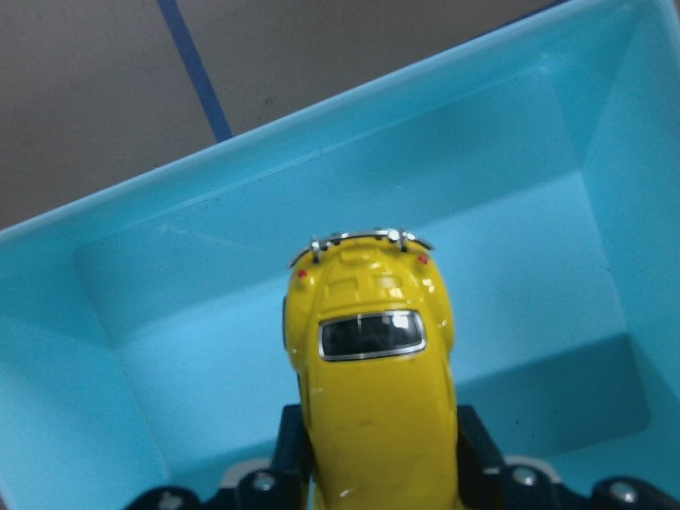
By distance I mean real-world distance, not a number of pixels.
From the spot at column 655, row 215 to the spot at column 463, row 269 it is 9.7 cm.
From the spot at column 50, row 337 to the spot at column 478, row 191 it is 24.8 cm.
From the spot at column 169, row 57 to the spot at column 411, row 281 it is 22.3 cm.
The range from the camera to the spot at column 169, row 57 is 28.0 cm.
